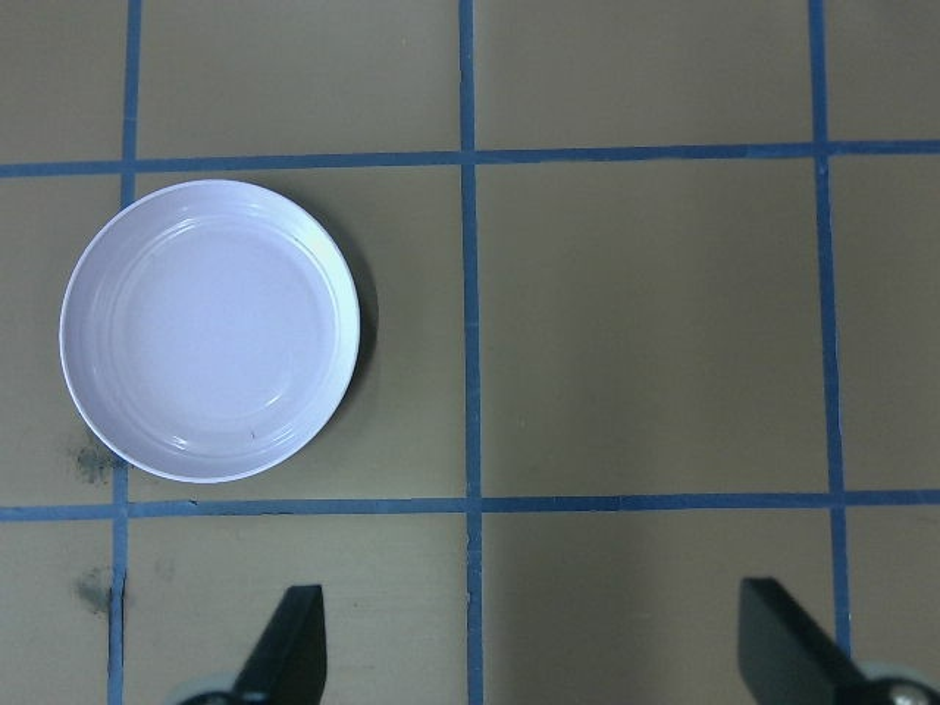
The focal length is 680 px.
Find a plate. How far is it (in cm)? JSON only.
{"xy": [210, 322], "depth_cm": 46.3}
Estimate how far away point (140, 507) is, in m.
0.457
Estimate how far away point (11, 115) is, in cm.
48.1
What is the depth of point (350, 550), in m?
0.451
